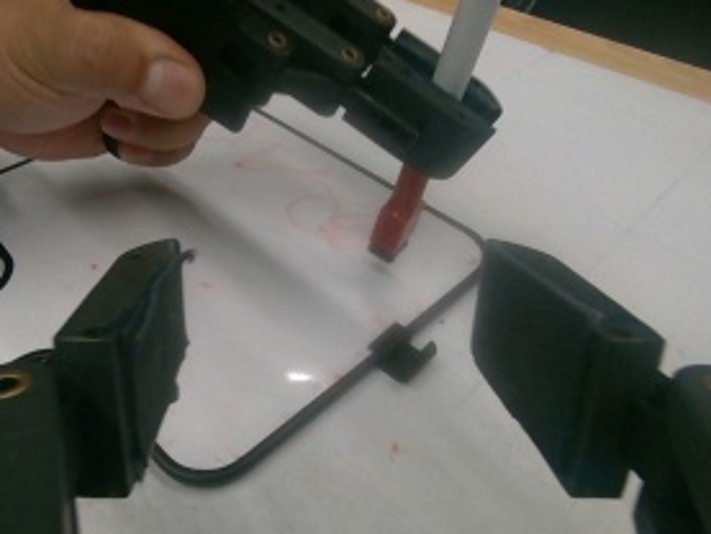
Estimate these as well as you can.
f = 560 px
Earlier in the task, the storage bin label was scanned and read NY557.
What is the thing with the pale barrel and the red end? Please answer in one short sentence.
It is a red marker.
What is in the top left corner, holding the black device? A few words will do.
A person's hand
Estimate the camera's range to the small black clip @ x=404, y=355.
~0.200 m
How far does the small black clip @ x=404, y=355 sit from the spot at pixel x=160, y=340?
~0.128 m
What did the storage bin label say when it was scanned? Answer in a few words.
NY557
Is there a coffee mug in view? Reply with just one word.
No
